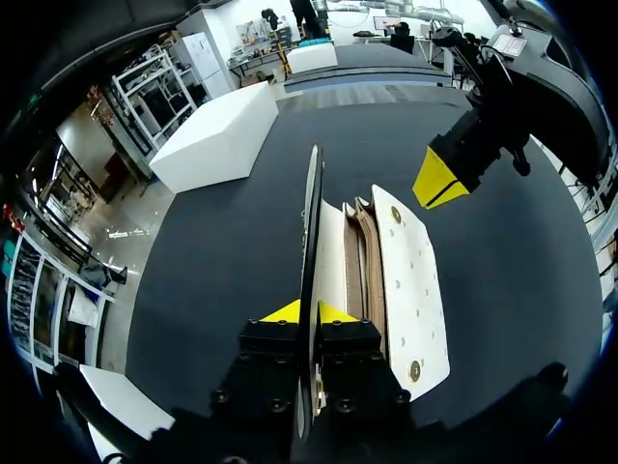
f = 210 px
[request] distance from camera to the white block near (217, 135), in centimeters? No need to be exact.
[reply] roughly 40 centimeters
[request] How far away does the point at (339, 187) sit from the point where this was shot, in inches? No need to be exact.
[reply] roughly 16 inches
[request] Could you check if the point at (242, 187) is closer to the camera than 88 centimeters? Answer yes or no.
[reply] yes
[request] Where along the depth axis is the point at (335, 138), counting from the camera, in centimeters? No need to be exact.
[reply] roughly 51 centimeters
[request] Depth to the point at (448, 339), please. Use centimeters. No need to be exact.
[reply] roughly 21 centimeters
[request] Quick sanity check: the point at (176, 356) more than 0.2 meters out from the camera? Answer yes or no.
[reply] yes
